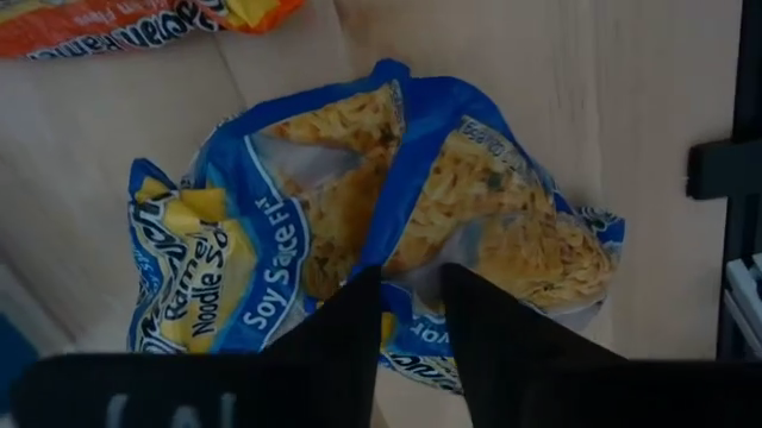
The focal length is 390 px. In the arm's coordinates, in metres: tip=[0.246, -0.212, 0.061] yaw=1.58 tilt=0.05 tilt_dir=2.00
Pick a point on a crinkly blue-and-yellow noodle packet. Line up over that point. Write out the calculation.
Crinkly blue-and-yellow noodle packet: at (356, 226)
Spot straight below the gripper: (419, 284)
Error right in the picture ≈ -0.019 m
Error up in the picture ≈ 0.010 m
Picture right, in the arm's axes = (cos(yaw), sin(yaw)) = (cos(1.58), sin(1.58)) = (-0.009, 1.000)
Picture up, in the arm's axes = (-sin(yaw), cos(yaw)) = (-1.000, -0.009)
Move = error right * picture right + error up * picture up = -0.019 * (-0.009, 1.000) + 0.010 * (-1.000, -0.009) = (-0.010, -0.019) m
Goal = tip + move = (0.246, -0.212) + (-0.010, -0.019) = (0.236, -0.231) m
Length of the move = sqrt((-0.010)^2 + (-0.019)^2) = 0.021 m
Lined up before moving (within 0.02 m)? 0.021 >= 0.02, so no
